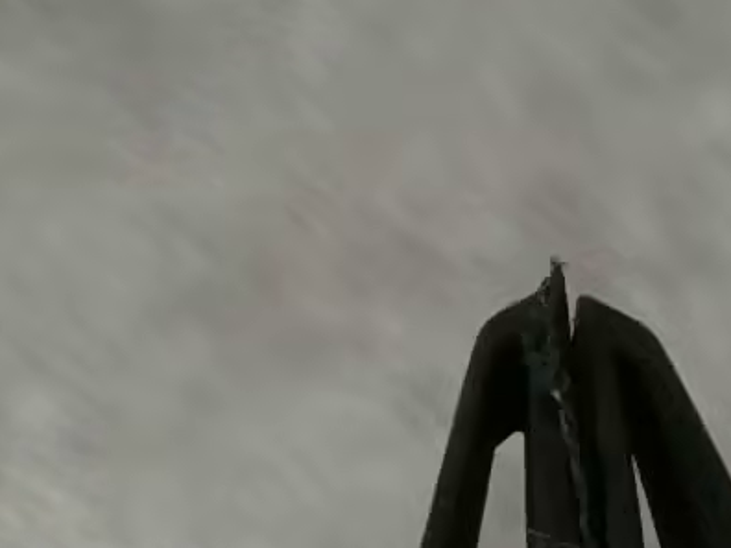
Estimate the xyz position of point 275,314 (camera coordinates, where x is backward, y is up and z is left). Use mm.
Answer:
(-379, -13, 27)

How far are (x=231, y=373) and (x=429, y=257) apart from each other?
0.077 metres

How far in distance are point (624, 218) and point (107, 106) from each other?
0.171m

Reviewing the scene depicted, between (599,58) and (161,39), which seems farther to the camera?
(161,39)

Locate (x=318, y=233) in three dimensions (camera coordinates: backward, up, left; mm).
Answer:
(-371, 12, 13)

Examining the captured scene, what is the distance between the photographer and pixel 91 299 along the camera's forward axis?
1.329 ft

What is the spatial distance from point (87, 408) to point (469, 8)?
0.182m

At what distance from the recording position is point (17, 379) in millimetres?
419

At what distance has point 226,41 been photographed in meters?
0.380

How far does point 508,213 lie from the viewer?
34.7cm

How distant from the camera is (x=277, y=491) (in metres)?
0.382

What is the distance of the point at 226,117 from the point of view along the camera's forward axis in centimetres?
38.2

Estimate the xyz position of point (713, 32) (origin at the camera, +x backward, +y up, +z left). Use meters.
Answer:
(-0.322, 0.064, -0.093)

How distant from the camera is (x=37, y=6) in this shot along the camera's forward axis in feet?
1.331

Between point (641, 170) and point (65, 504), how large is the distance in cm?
22.5

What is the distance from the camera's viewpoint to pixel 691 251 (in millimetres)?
326

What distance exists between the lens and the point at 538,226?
34.3 centimetres

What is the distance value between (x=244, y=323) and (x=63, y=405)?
76mm

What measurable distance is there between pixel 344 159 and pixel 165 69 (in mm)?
67
